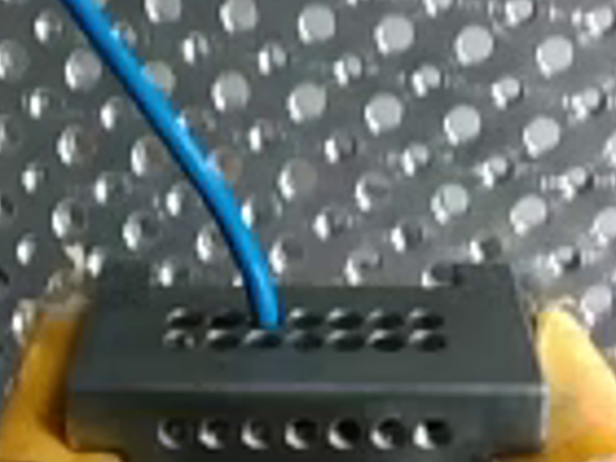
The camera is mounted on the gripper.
I'm trying to figure out how much farther back the surface at (600, 213) is than the connector at (305, 380). Any idea? Round it. Answer in a sentence.
Measured from the camera, the surface at (600, 213) sits behind the connector at (305, 380) by 0.21 meters.

Estimate depth: the surface at (319, 451). Round it. Answer in a sentence.
The range from the camera to the surface at (319, 451) is 0.12 meters.

Need to know if the surface at (508, 85) is further from the camera than the surface at (301, 371). True or false?
True.

If I drew a straight line from the connector at (305, 380) to the surface at (613, 363), how long would it be? Round it. Reply in plain English.
Straight-line distance, the connector at (305, 380) to the surface at (613, 363): 0.23 meters.

